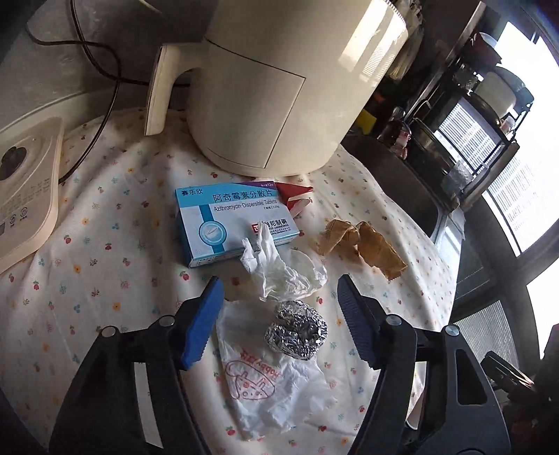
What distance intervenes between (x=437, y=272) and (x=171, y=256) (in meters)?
0.387

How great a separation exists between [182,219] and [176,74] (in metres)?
0.154

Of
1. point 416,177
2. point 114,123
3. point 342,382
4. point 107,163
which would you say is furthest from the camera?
point 416,177

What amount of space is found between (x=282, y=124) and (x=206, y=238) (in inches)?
4.95

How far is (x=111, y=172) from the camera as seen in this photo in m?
0.175

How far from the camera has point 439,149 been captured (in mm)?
497

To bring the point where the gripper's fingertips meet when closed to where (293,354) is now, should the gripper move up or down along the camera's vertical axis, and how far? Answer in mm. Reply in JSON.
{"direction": "down", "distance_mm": 56}

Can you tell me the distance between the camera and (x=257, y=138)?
0.652 feet

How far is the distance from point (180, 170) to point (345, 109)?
0.640ft

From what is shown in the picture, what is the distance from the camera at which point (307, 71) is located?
149mm

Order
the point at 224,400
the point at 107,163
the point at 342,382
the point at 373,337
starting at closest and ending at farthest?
the point at 373,337 < the point at 224,400 < the point at 342,382 < the point at 107,163

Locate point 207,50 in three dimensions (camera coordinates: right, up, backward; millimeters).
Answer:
(-72, 174, -155)

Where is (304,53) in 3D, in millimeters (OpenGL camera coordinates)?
(21, 139, -133)

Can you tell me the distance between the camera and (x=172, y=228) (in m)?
0.170

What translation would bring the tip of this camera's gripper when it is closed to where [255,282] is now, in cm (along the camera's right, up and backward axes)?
(-1.8, -0.8, -2.5)

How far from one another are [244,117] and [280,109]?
3.5cm

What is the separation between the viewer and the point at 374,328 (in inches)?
2.71

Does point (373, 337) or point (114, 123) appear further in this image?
point (114, 123)

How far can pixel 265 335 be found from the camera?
14.9cm

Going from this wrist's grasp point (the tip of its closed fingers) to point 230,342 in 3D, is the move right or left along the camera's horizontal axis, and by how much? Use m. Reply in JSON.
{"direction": "left", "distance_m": 0.036}

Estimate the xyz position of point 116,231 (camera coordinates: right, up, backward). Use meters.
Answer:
(-0.145, -0.007, -0.152)

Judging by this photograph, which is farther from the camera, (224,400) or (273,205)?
(273,205)

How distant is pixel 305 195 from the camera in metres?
0.268

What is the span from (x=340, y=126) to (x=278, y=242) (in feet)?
0.529

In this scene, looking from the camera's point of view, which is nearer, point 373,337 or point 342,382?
point 373,337

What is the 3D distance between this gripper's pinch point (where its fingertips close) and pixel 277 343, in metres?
0.047

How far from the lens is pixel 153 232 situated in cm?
16.7
